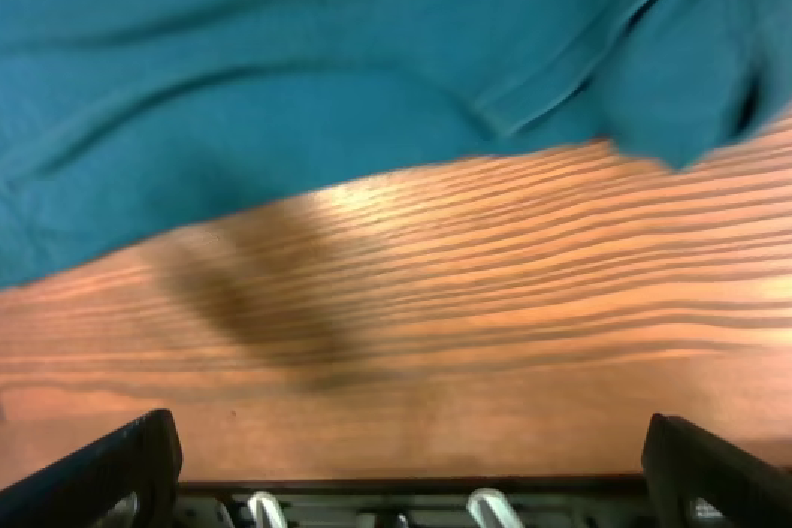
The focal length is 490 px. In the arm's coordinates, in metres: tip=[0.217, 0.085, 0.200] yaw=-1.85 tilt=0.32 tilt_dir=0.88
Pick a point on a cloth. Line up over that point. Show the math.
Cloth: at (160, 108)
Going straight down, the gripper lands at: (531, 214)
Error right in the picture ≈ -0.266 m
Error up in the picture ≈ 0.061 m
Picture right, in the arm's axes = (cos(yaw), sin(yaw)) = (cos(-1.85), sin(-1.85)) = (-0.276, -0.961)
Picture up, in the arm's axes = (-sin(yaw), cos(yaw)) = (0.961, -0.276)
Move = error right * picture right + error up * picture up = -0.266 * (-0.276, -0.961) + 0.061 * (0.961, -0.276) = (0.132, 0.239) m
Target = tip + move = (0.217, 0.085) + (0.132, 0.239) = (0.349, 0.324) m
Length of the move = sqrt(0.132^2 + 0.239^2) = 0.273 m
Lined up already (within 0.02 m)? 0.273 >= 0.02, so no
